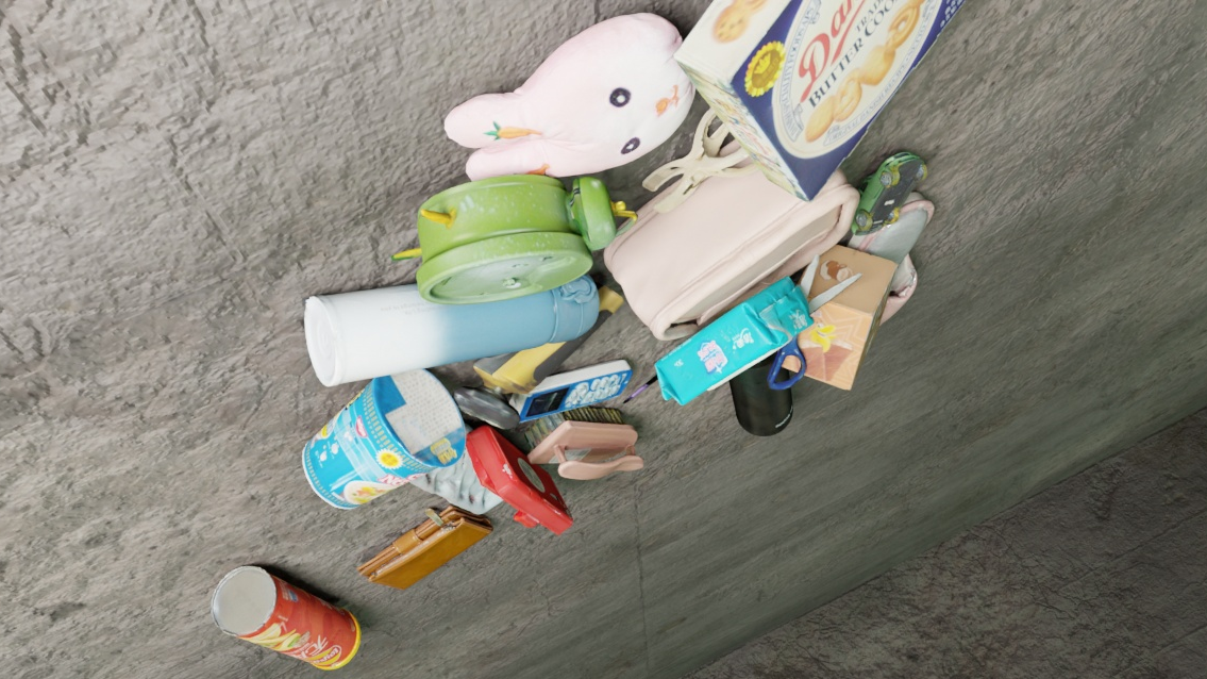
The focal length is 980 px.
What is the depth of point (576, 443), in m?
0.981
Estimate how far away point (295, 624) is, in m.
1.006
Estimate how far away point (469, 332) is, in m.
0.689
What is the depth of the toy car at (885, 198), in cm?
88.6
